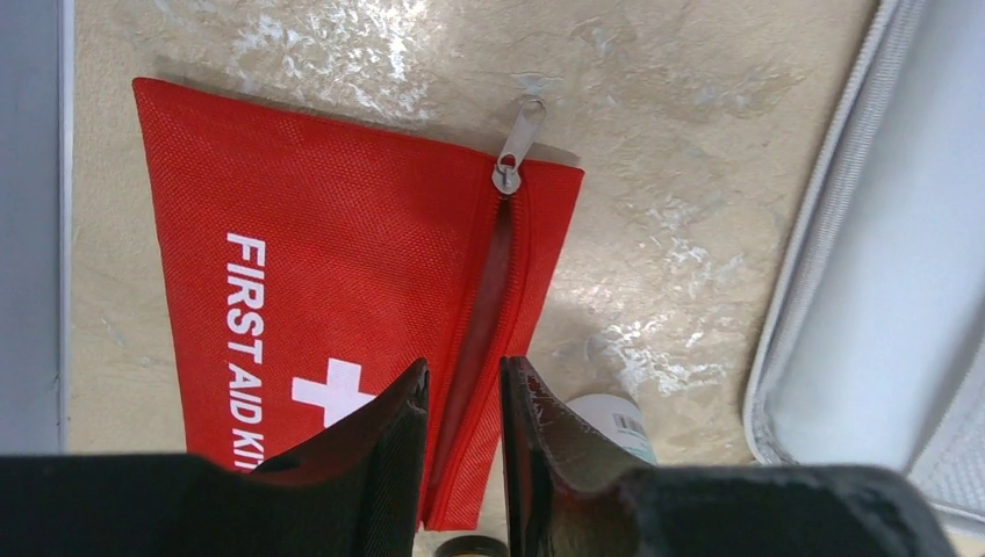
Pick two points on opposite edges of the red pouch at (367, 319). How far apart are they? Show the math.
Real span ≈ 12.9 cm
Edge pixels: (165, 277), (523, 352)
Apparent span = √((523 - 165)² + (352 - 277)²) = 366 px
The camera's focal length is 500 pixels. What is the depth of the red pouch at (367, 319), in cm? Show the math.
Depth = focal length × real span / apparent span = 500 × 12.9 / 366 = 17.6 cm
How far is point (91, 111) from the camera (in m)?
0.158
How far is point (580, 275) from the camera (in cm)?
19.1
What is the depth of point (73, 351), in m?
0.206
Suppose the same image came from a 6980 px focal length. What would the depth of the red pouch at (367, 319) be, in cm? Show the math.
Depth = focal length × real span / apparent span = 6980 × 12.9 / 366 = 246.0 cm
